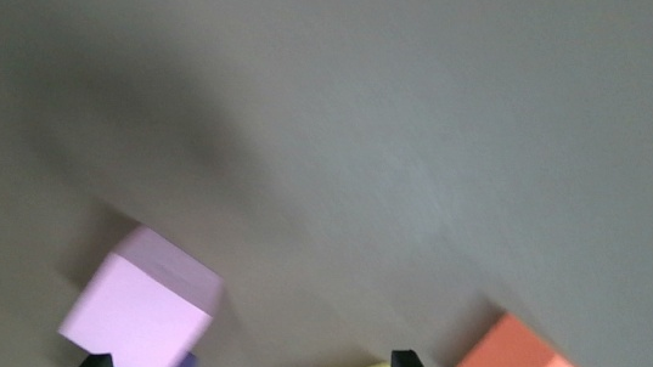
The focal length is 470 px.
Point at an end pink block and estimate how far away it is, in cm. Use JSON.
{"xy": [151, 299], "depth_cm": 25.7}
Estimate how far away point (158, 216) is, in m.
0.311
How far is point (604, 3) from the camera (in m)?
0.292
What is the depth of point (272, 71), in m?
0.295
